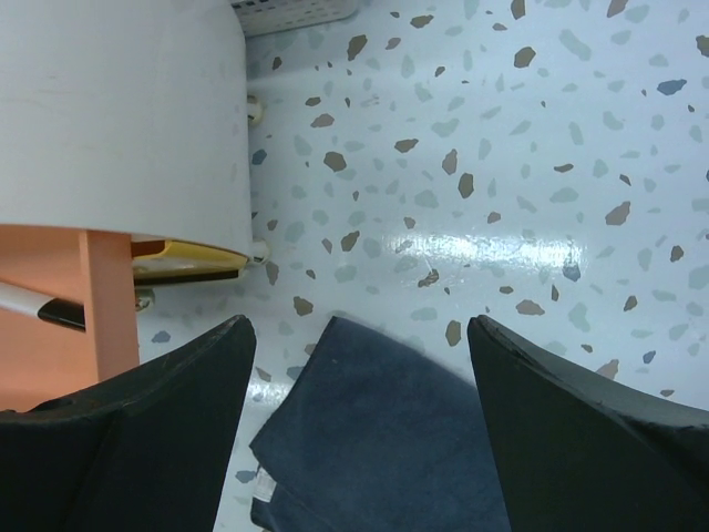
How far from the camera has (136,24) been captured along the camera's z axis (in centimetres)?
20.1

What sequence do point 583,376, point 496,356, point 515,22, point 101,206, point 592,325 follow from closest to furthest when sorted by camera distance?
point 583,376, point 496,356, point 101,206, point 592,325, point 515,22

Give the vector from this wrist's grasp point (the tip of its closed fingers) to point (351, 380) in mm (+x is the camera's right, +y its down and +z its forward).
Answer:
(-8, 68, 197)

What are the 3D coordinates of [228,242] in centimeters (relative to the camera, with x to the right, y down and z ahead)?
(-7.8, -1.8, 25.2)

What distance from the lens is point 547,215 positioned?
13.29 inches

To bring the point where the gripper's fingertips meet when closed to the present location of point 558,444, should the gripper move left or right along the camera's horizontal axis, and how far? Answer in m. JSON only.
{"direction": "right", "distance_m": 0.038}

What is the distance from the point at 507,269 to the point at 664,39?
0.21 meters

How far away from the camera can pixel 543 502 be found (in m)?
0.09

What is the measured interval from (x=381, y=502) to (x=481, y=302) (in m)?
0.18

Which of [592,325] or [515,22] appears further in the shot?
[515,22]

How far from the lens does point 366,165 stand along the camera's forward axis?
0.37 metres

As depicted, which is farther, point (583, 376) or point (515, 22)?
point (515, 22)

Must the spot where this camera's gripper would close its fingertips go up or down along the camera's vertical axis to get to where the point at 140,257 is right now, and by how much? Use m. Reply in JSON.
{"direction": "up", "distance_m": 0.025}

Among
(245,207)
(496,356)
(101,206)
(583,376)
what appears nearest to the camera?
(583,376)

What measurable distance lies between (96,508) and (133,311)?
5.94 inches

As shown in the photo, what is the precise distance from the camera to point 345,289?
36.8 cm

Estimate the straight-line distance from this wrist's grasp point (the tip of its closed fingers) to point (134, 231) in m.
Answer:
0.11

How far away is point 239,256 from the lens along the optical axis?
268mm

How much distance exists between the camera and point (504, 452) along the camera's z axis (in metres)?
0.11

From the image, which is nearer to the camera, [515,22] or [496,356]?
[496,356]

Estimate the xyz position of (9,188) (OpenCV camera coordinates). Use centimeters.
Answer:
(-13.2, -3.1, 16.1)

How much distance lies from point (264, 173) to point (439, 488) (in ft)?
0.98

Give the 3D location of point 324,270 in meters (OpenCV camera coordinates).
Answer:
(-0.033, -0.002, 0.372)

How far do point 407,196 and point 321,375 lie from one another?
0.526 feet

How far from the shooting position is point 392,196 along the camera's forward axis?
1.192ft

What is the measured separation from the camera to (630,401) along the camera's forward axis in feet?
0.25

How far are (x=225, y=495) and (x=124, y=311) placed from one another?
257mm
